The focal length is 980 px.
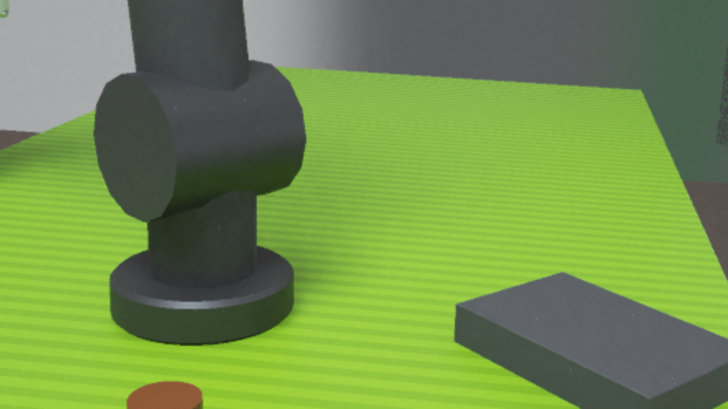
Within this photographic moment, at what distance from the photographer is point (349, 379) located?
698 mm

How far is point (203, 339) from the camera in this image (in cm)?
74.2

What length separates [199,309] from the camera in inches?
28.91

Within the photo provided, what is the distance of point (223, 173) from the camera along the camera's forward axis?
0.73m

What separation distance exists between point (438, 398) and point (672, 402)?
15.4 centimetres

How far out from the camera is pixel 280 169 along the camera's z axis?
2.515ft

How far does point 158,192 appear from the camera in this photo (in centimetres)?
71.5

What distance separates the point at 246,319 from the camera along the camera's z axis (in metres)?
0.75

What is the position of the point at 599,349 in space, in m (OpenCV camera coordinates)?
(0.163, 0.100, 0.674)

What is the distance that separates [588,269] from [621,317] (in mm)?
188

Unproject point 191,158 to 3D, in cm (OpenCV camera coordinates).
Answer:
(-12.0, -3.2, 70.0)

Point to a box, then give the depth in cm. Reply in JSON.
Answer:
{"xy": [606, 353], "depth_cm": 66.8}

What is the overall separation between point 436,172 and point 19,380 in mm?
647

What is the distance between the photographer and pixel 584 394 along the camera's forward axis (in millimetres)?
654
